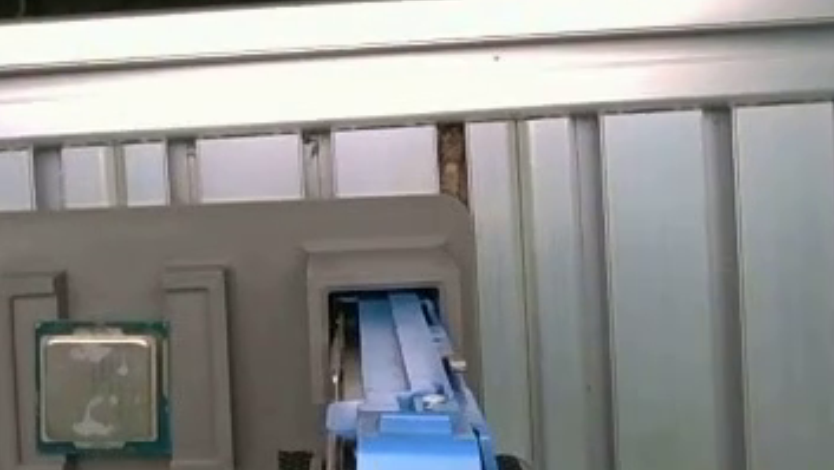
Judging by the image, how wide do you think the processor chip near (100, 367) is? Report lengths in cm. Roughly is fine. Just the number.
4
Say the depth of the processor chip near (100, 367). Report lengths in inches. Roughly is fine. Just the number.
10
